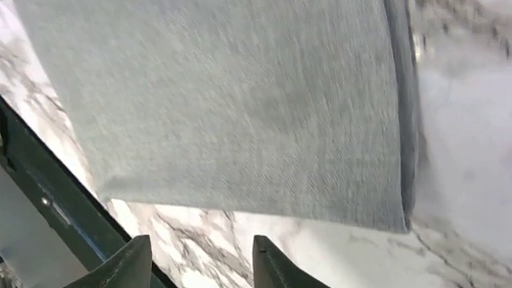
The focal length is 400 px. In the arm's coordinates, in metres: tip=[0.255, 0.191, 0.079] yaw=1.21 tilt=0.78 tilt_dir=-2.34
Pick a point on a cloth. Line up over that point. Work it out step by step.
Cloth: pixel (226, 79)
Where the gripper would land: (298, 175)
Gap right in the picture ≈ -0.045 m
Gap up in the picture ≈ 0.037 m
Picture right, in the arm's axes = (cos(yaw), sin(yaw)) = (cos(1.21), sin(1.21)) = (0.353, 0.936)
Picture up, in the arm's axes = (-sin(yaw), cos(yaw)) = (-0.936, 0.353)
Move = gap right × picture right + gap up × picture up = -0.045 × (0.353, 0.936) + 0.037 × (-0.936, 0.353) = (-0.051, -0.029) m
Target = tip + move = (0.255, 0.191) + (-0.051, -0.029) = (0.204, 0.162) m
Length of the move = √((-0.051)² + (-0.029)²) = 0.059 m
Lined up before the move (within 0.02 m)? 0.059 ≥ 0.02, so no
